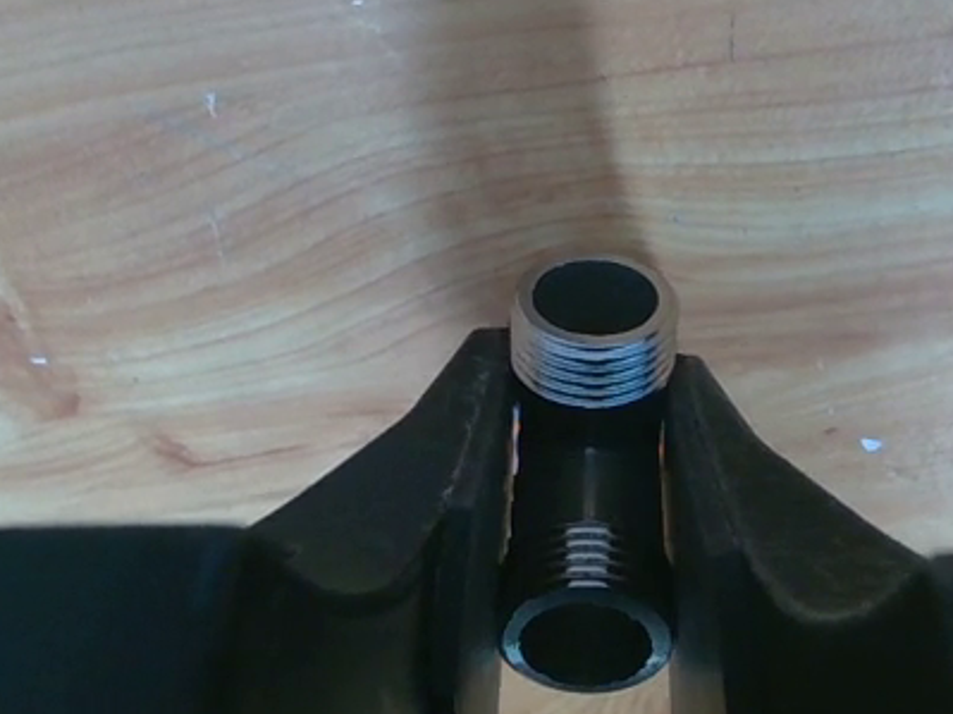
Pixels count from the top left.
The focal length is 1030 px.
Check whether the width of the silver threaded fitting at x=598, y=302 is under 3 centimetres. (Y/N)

Y.

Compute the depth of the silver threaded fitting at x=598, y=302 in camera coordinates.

The silver threaded fitting at x=598, y=302 sits about 12.9 centimetres away.

